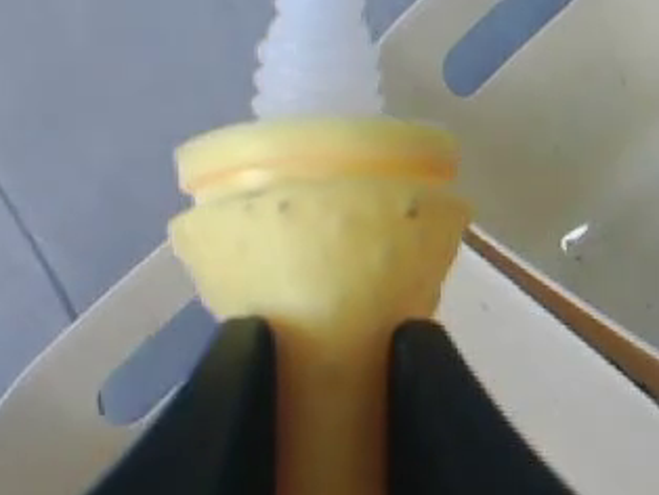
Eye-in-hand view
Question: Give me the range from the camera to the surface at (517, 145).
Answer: 453 millimeters.

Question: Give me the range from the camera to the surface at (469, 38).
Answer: 443 millimeters.

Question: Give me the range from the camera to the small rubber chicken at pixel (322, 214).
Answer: 106 millimeters.

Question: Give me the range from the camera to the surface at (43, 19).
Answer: 448 millimeters.

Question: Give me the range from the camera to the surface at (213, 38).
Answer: 501 millimeters.

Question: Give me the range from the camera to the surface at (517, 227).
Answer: 468 millimeters.

